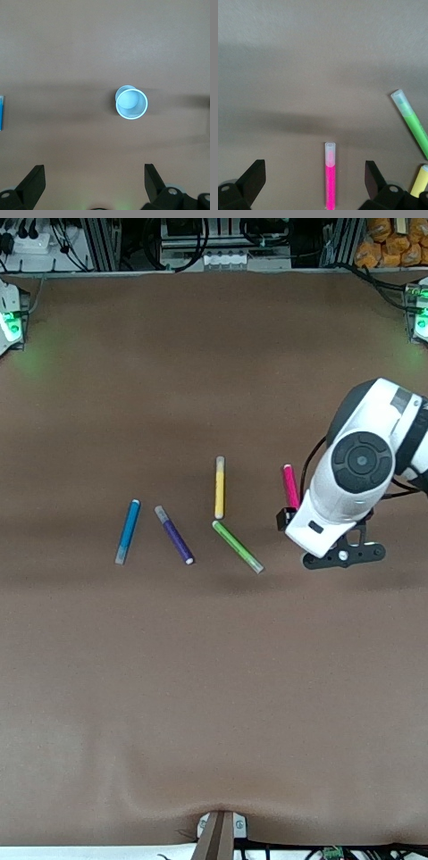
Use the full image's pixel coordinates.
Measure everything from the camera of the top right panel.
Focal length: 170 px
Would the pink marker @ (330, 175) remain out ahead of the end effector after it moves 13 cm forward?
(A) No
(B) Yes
(A)
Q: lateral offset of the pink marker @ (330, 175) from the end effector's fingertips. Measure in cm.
right by 1.7 cm
